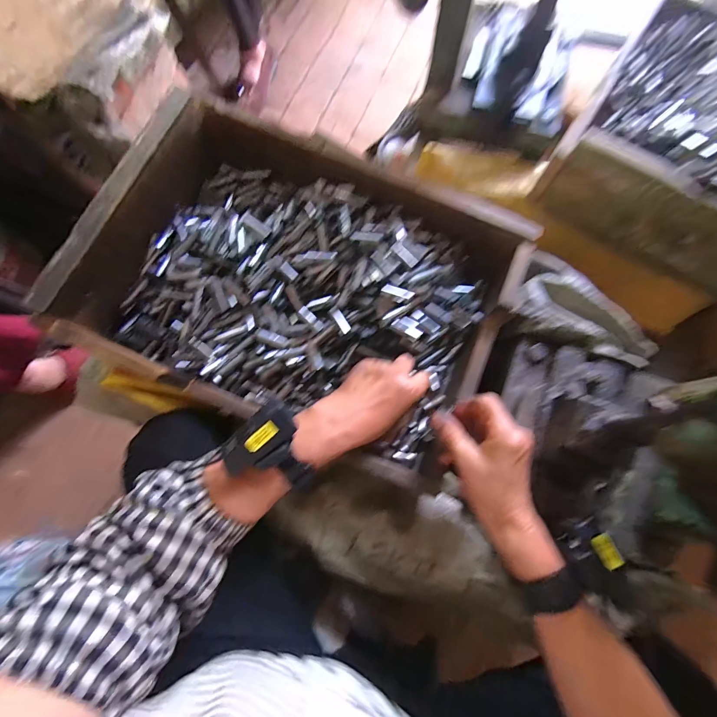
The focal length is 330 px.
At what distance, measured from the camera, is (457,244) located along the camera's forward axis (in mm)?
438

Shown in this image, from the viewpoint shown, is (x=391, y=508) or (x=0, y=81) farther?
(x=0, y=81)

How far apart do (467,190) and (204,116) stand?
0.381m

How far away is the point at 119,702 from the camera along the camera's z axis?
21.9cm

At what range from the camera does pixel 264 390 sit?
0.394 m

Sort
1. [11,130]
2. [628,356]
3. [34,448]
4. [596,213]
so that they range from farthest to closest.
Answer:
[34,448]
[11,130]
[596,213]
[628,356]

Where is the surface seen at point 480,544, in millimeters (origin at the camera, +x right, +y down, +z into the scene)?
(140, 212, 381)

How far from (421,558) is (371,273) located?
34.1 centimetres

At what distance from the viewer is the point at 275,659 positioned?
0.322 m

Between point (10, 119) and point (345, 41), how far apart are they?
1.008m

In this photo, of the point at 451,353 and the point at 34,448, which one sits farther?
the point at 34,448

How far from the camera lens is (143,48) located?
26.03 inches

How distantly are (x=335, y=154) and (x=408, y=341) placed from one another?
24.6cm

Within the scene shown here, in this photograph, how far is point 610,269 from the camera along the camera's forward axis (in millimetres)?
637

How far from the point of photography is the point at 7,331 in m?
0.720

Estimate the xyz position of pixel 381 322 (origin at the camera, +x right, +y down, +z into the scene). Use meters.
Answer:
(0.029, -0.045, 0.421)

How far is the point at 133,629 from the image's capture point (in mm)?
226

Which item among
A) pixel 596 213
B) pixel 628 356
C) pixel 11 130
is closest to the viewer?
pixel 628 356

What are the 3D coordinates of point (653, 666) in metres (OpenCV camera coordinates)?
(0.310, 0.323, 0.350)

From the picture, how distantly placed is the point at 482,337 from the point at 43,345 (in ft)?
3.071

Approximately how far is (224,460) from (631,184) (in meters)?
0.565

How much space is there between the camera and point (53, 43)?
0.584 meters
